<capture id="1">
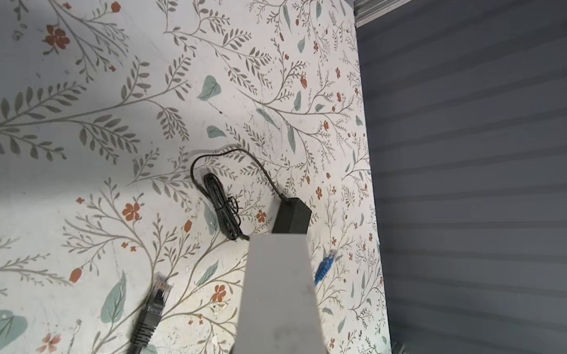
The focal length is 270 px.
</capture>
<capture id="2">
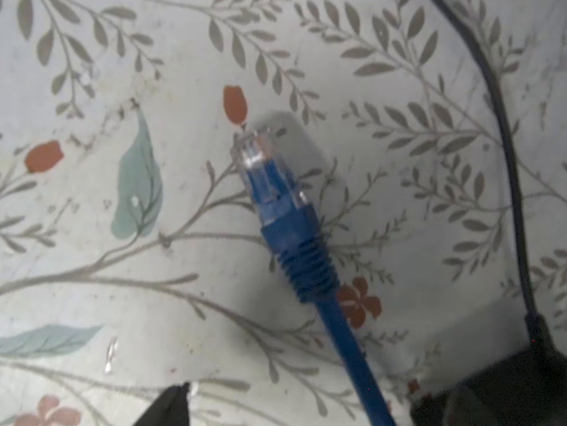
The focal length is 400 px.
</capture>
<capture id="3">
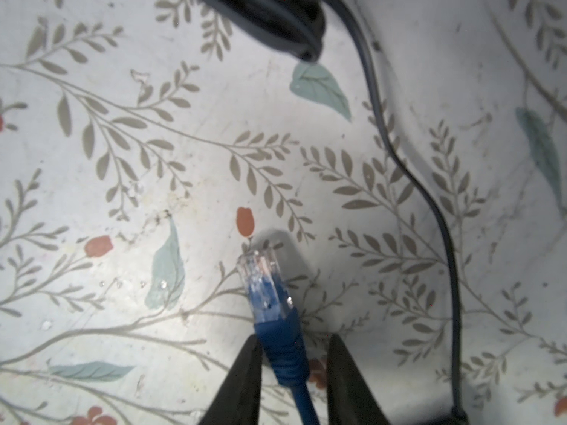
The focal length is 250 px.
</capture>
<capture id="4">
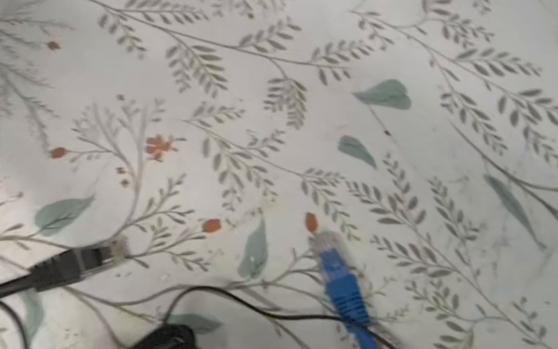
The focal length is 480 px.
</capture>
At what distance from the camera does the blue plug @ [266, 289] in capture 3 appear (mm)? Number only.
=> 85
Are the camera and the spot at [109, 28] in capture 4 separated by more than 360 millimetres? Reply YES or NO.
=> NO
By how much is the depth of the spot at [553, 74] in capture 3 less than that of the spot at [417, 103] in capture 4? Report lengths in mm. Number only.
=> 227
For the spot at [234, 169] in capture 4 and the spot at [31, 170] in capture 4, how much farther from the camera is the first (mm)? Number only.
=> 37
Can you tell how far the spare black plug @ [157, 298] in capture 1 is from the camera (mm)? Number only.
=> 199
